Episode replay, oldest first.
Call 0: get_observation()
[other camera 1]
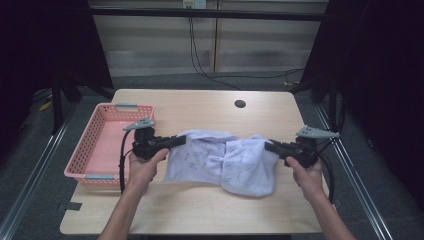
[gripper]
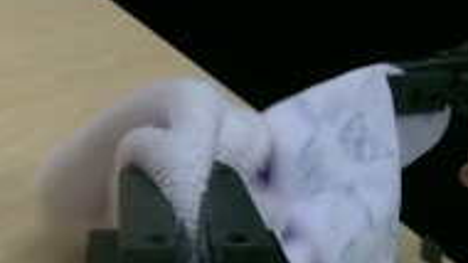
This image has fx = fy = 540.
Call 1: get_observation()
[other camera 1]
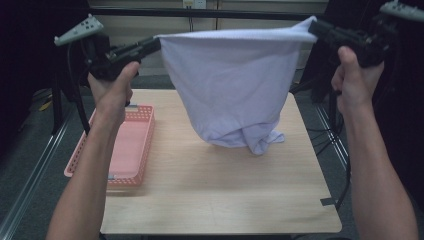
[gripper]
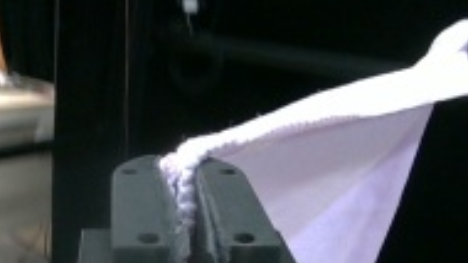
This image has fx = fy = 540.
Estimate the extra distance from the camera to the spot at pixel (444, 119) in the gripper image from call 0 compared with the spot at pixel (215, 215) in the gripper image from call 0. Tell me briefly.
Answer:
About 26 centimetres.
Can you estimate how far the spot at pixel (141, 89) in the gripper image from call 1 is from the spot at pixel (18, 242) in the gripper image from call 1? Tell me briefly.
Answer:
Roughly 92 centimetres.
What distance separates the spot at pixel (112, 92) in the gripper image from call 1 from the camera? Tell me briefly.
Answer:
Roughly 146 centimetres from the viewpoint.
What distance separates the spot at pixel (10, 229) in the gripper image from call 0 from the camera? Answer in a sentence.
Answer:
The depth is 29 centimetres.
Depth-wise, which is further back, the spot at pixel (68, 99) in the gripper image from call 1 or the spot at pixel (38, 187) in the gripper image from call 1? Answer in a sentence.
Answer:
The spot at pixel (38, 187) in the gripper image from call 1 is farther.
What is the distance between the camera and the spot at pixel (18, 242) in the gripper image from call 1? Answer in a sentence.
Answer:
Its depth is about 192 centimetres.
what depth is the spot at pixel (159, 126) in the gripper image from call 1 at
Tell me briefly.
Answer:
Roughly 150 centimetres.
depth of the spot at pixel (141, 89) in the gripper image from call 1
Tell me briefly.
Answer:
144 centimetres from the camera.
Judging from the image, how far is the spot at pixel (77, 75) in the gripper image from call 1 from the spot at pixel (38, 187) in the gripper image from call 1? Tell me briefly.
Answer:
74 centimetres
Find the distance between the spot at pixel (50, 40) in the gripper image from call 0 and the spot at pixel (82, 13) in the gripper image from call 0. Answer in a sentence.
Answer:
It's about 10 centimetres.
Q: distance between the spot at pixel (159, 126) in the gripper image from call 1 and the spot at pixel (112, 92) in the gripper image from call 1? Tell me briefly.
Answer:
16 centimetres
